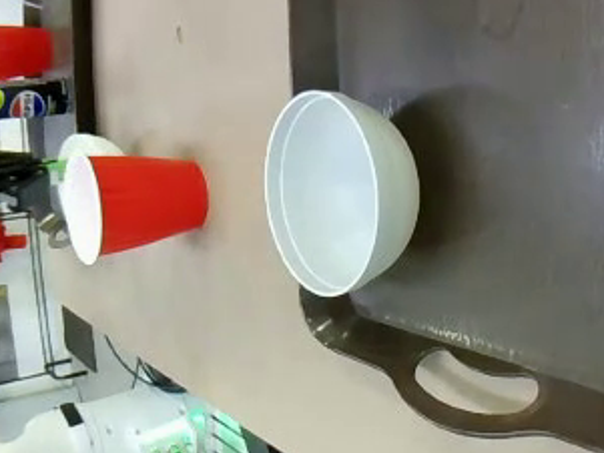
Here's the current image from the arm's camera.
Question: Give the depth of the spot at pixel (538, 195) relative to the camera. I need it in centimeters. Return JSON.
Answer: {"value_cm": 33.6}

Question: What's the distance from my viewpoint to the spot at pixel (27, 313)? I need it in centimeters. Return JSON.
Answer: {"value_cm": 436.7}

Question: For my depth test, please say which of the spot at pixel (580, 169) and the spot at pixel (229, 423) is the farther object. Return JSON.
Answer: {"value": "spot at pixel (229, 423)"}

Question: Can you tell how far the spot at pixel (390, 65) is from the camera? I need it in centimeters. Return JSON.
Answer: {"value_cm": 41.4}

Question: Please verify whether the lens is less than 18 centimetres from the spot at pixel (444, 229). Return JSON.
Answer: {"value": false}

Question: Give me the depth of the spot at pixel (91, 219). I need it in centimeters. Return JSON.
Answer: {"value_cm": 59.8}

